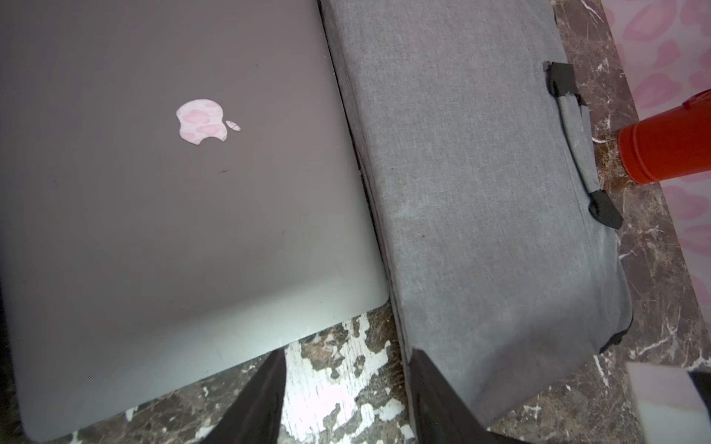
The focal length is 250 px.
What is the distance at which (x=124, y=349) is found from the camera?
14.0 cm

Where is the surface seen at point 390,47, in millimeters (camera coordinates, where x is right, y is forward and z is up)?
(35, 199, 130)

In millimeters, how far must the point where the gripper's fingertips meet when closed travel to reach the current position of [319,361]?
105

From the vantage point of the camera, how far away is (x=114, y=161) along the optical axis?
0.491 feet

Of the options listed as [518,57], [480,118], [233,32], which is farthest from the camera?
[518,57]

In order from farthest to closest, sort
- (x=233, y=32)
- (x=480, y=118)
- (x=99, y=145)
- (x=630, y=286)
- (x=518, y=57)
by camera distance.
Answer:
1. (x=630, y=286)
2. (x=518, y=57)
3. (x=480, y=118)
4. (x=233, y=32)
5. (x=99, y=145)

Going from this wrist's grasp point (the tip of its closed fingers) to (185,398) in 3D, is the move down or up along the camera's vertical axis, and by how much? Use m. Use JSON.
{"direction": "down", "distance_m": 0.054}

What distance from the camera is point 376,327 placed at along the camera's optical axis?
0.670ft

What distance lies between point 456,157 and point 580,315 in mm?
190

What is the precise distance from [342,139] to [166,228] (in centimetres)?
13.5

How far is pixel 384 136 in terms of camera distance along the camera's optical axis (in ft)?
0.62

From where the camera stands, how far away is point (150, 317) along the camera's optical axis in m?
0.15

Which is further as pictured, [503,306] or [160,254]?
[503,306]

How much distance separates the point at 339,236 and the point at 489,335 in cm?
13.7

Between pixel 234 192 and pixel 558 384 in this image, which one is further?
pixel 558 384

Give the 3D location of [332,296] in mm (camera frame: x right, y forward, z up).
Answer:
(-11, 183, -52)

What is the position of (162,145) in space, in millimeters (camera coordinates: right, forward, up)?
(-119, 159, 45)

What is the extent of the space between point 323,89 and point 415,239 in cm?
13.4

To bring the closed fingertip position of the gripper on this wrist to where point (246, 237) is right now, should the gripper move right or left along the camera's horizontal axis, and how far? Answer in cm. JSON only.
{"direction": "left", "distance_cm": 6.8}

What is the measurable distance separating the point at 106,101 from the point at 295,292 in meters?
0.16

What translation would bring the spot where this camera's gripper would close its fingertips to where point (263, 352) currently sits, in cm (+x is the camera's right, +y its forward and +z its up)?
(-5.5, 6.8, -3.0)

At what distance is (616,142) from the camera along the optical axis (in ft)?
1.28

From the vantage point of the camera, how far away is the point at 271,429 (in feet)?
0.22

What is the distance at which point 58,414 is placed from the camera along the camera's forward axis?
12.7 centimetres

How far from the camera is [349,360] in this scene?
193 millimetres

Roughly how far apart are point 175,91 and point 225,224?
0.296 feet

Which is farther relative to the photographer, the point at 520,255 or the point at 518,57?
the point at 518,57
